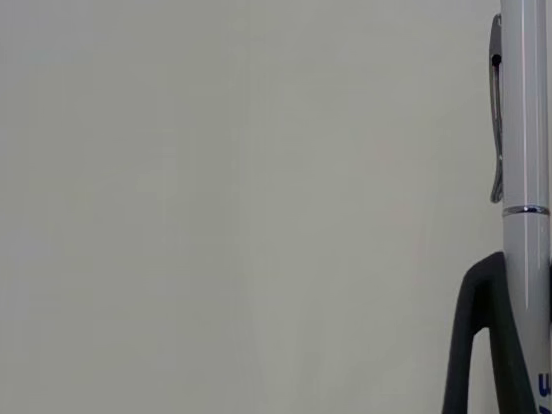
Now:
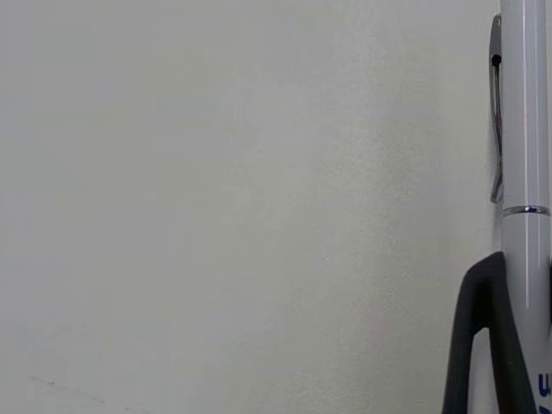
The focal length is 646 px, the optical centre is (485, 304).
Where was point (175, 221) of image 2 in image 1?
[223, 321]
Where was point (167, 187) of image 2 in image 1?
[216, 296]
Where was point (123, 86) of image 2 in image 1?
[179, 222]
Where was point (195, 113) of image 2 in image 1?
[234, 238]
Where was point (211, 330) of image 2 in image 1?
[254, 402]
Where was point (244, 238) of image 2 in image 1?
[276, 330]
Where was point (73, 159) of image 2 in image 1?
[145, 280]
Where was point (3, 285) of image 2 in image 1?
[97, 380]
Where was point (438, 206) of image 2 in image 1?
[423, 293]
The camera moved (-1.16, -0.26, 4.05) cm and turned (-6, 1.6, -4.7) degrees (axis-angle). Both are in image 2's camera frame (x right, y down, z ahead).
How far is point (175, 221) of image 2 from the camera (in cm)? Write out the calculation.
In image 1: (223, 321)
Lens distortion: small
Without the rotation = (223, 321) rotated by (6, -1.6, 4.7) degrees = (203, 230)
Disparity in x = 203 - 175 = 28 px
Pixels from centre = 203 - 485 = -282 px
Depth = (focal length * move right - pixels from centre * move ahead) / disparity = (646 * (-1.16) - (-282) * 4.05) / 28 = (-749.36 - (-1142.1)) / 28 = 392.74 / 28 = 14.0 cm
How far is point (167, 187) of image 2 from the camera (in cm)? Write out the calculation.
In image 1: (216, 296)
Lens distortion: small
Without the rotation = (216, 296) rotated by (6, -1.6, 4.7) degrees = (197, 204)
Disparity in x = 197 - 167 = 30 px
Pixels from centre = 197 - 485 = -288 px
Depth = (focal length * move right - pixels from centre * move ahead) / disparity = (646 * (-1.16) - (-288) * 4.05) / 30 = (-749.36 - (-1166.4)) / 30 = 417.04 / 30 = 13.9 cm
